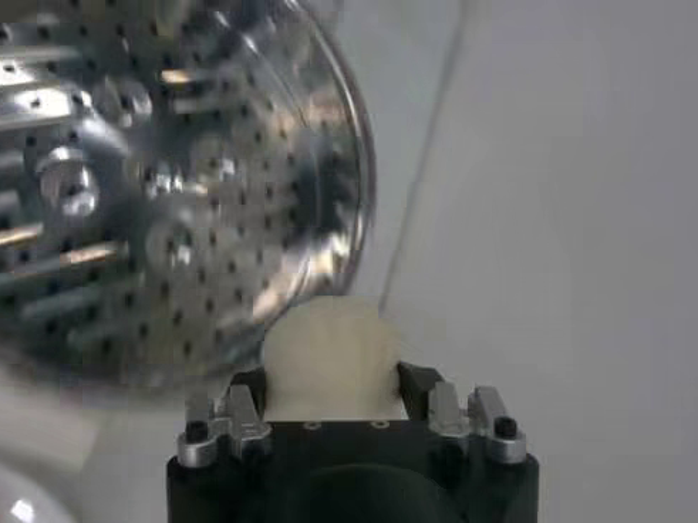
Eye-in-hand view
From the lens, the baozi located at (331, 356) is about 23.1 cm away.
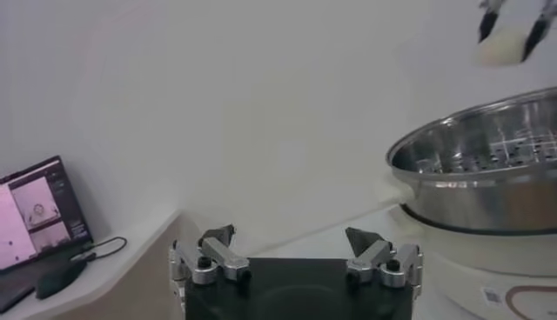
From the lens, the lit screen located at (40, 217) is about 76.9 cm away.
